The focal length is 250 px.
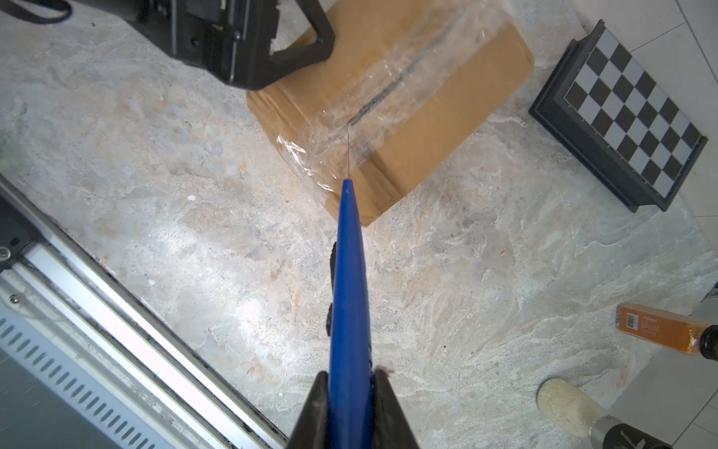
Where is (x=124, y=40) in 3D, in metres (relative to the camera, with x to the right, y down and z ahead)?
(-0.256, -0.221, 0.294)

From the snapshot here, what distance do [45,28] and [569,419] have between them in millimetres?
807

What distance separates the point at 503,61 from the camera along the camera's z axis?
7.71 inches

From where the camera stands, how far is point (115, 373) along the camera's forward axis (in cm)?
31.1

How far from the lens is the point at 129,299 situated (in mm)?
315

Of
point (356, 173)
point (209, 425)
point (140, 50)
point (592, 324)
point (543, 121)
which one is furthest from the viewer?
point (592, 324)

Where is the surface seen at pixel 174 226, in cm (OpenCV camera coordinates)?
(-21.4, -2.0, 31.5)

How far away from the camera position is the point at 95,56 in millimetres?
291

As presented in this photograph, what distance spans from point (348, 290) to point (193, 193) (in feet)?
1.001

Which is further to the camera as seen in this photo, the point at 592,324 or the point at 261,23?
the point at 592,324

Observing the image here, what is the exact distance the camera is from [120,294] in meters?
0.311

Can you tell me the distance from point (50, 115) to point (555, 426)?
30.58 inches

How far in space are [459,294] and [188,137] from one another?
1.374 feet

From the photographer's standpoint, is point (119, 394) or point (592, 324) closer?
point (119, 394)

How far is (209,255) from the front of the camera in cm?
32.3

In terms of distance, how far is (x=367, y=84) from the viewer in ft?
0.600

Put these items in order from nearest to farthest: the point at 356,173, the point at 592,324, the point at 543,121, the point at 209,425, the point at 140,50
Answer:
the point at 356,173, the point at 140,50, the point at 209,425, the point at 543,121, the point at 592,324

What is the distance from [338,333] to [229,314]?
299 millimetres

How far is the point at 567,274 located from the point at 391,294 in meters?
0.297

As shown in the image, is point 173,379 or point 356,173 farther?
point 173,379

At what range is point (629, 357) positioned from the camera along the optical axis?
43.6 centimetres

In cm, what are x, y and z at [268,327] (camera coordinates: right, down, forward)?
(-10.4, 10.7, 34.0)

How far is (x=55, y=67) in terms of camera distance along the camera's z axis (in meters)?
0.286
